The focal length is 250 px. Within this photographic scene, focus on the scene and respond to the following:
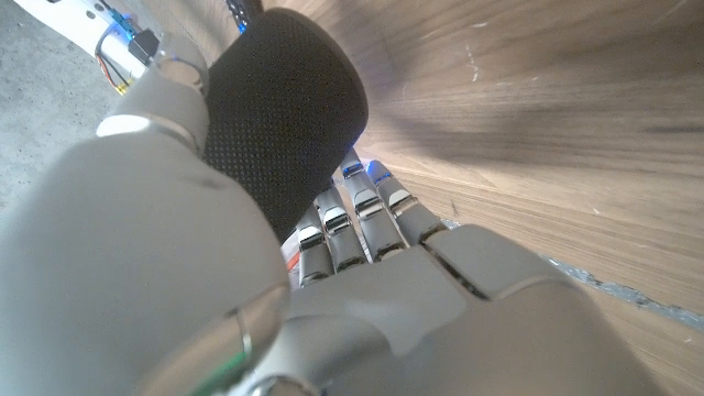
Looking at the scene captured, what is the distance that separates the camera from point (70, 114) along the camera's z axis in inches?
28.21

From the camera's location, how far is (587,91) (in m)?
0.119

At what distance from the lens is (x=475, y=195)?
0.220m
